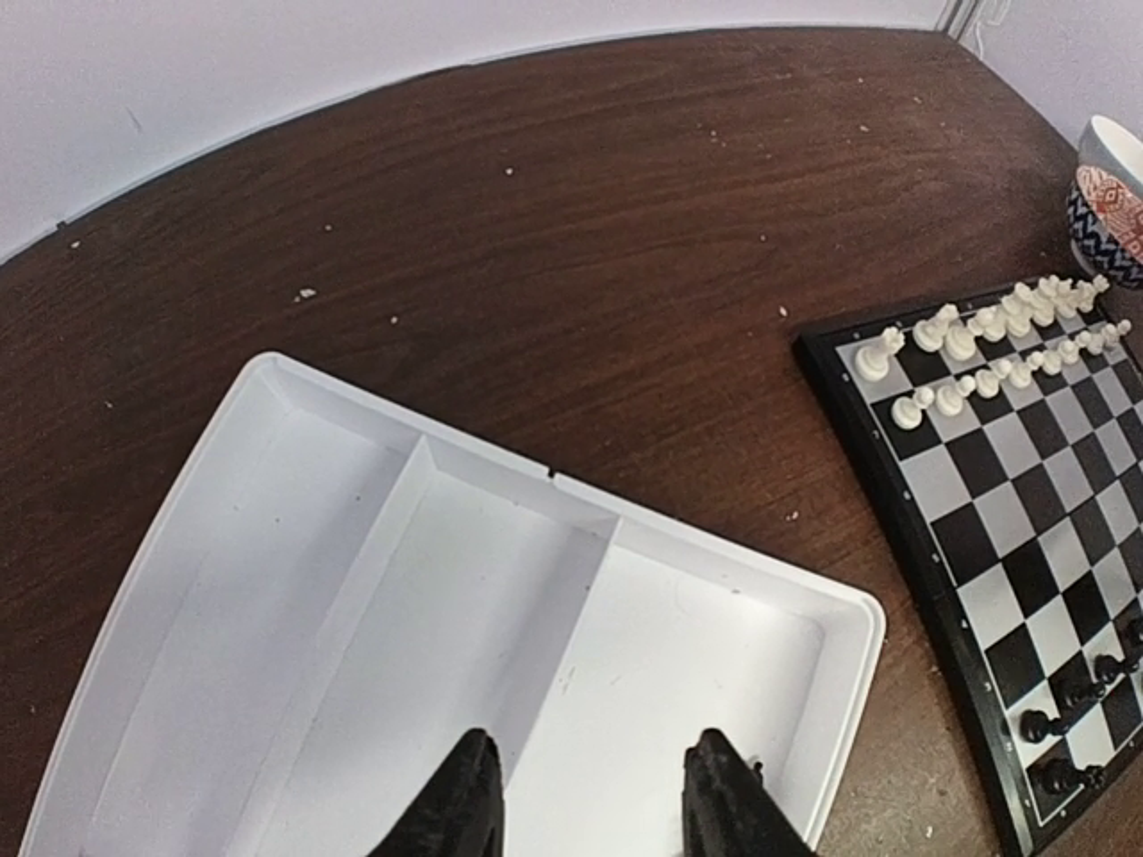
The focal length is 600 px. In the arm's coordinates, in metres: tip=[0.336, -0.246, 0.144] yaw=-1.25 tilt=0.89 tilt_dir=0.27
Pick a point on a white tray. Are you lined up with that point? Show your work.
White tray: pixel (359, 584)
Spot straight below the gripper: (569, 739)
Offset right in the image ~ -0.084 m
Offset up in the image ~ 0.054 m
Image right, in the arm's axes = (cos(yaw), sin(yaw)) = (cos(-1.25), sin(-1.25)) = (0.315, -0.949)
Image up, in the arm's axes = (-sin(yaw), cos(yaw)) = (0.949, 0.315)
Move = offset right * image right + offset up * image up = -0.084 * (0.315, -0.949) + 0.054 * (0.949, 0.315) = (0.025, 0.097) m
New position = tip + move = (0.336, -0.246) + (0.025, 0.097) = (0.361, -0.149) m
Length of the move = sqrt(0.025**2 + 0.097**2) = 0.100 m
Lined up (within 0.02 m)? 0.100 >= 0.02, so no
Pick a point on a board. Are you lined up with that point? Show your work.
Board: pixel (1006, 500)
Spot straight below the gripper: (569, 739)
Offset right in the image ~ 0.214 m
Offset up in the image ~ 0.094 m
Image right, in the arm's axes = (cos(yaw), sin(yaw)) = (cos(-1.25), sin(-1.25)) = (0.315, -0.949)
Image up, in the arm's axes = (-sin(yaw), cos(yaw)) = (0.949, 0.315)
Move = offset right * image right + offset up * image up = 0.214 * (0.315, -0.949) + 0.094 * (0.949, 0.315) = (0.157, -0.173) m
New position = tip + move = (0.336, -0.246) + (0.157, -0.173) = (0.493, -0.419) m
Length of the move = sqrt(0.157**2 + (-0.173)**2) = 0.234 m
Lined up (within 0.02 m)? 0.234 >= 0.02, so no
